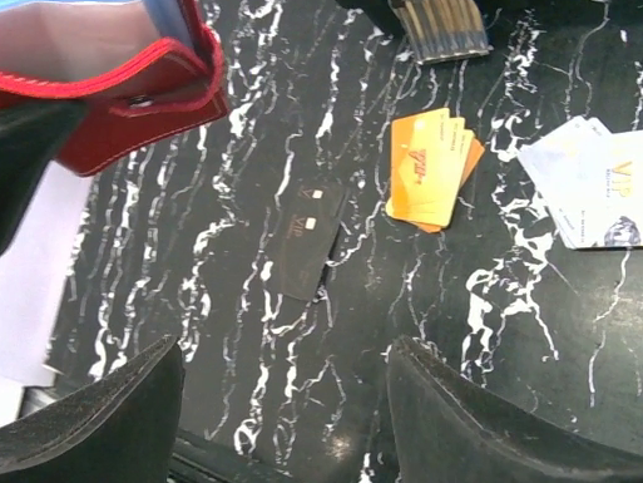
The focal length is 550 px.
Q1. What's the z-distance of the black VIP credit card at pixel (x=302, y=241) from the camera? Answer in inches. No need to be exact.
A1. Somewhere near 21 inches.

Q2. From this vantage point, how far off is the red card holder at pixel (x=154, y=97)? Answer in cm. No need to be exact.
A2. I'd say 20 centimetres.

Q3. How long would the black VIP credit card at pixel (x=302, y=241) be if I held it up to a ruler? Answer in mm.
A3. It's about 117 millimetres long.

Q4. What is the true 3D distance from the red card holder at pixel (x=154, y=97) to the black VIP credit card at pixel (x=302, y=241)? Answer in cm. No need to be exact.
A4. Around 35 centimetres, point to point.

